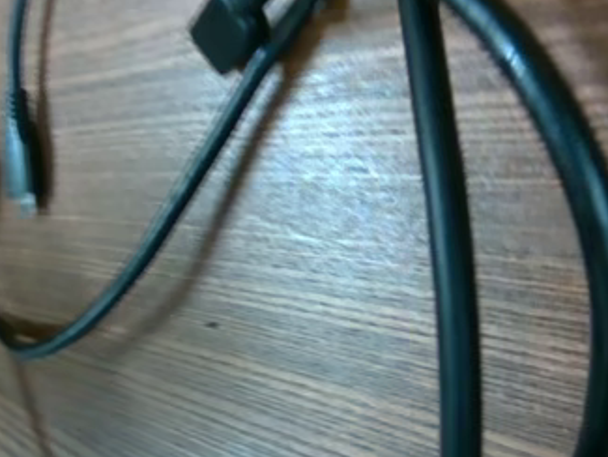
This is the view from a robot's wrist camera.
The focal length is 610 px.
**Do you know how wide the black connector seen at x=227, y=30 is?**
1.7 cm

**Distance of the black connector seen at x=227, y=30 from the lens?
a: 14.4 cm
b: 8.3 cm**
a

